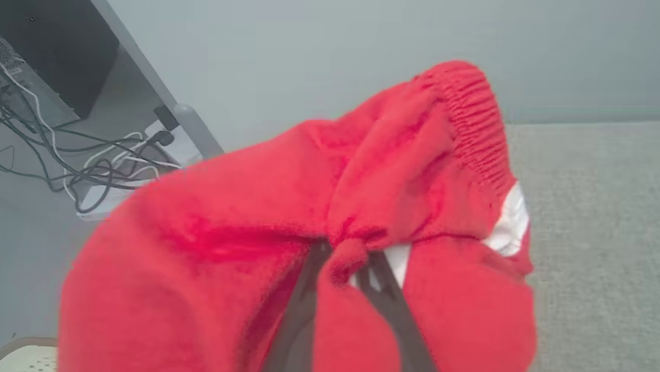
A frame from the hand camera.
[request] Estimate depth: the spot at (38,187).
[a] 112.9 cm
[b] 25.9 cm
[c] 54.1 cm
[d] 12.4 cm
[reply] [a]
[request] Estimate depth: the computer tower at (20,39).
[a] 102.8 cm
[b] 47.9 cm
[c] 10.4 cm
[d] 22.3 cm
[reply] [a]
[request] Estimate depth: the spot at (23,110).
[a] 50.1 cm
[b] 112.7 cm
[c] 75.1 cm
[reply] [b]
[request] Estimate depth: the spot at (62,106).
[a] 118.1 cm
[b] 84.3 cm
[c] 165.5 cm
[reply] [a]
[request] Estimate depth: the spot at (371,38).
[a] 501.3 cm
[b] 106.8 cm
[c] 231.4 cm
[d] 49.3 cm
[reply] [d]
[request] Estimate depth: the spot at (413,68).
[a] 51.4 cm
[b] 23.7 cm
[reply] [a]
